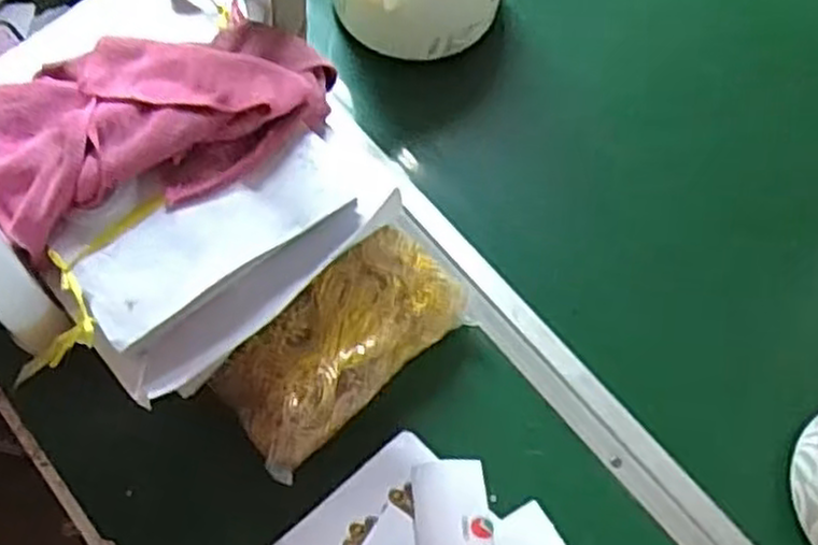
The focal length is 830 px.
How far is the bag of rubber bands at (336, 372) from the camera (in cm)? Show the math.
Edges: (246, 435), (435, 260)
Physical span ~ 18.0 cm
Apparent span = sqrt((435 - 246)**2 + (435 - 260)**2) = 258 px
Distance from the camera = focal length * physical span / apparent span = 830 * 18.0 / 258 = 57.9 cm
